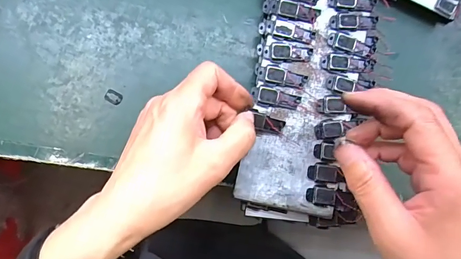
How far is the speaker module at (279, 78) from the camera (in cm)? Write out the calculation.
Opposite edges: (256, 70), (306, 82)
Real size ≈ 4.1 cm
Apparent size = √((306 - 256)² + (82 - 70)²) = 51 px
Focal length ≈ 360 px
Distance = focal length · real size / apparent size = 360 · 4.1 / 51 = 28.9 cm
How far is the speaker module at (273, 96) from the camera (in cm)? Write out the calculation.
Opposite edges: (251, 93), (299, 103)
Real size ≈ 3.9 cm
Apparent size = √((299 - 251)² + (103 - 93)²) = 49 px
Distance = focal length · real size / apparent size = 360 · 3.9 / 49 = 28.7 cm
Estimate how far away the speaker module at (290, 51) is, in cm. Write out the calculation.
Opposite edges: (263, 49), (312, 54)
Real size ≈ 4.0 cm
Apparent size = √((312 - 263)² + (54 - 49)²) = 49 px
Distance = focal length · real size / apparent size = 360 · 4.0 / 49 = 29.4 cm
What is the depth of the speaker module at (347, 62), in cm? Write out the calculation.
Opposite edges: (320, 61), (375, 64)
Real size ≈ 4.5 cm
Apparent size = √((375 - 320)² + (64 - 61)²) = 55 px
Distance = focal length · real size / apparent size = 360 · 4.5 / 55 = 29.5 cm
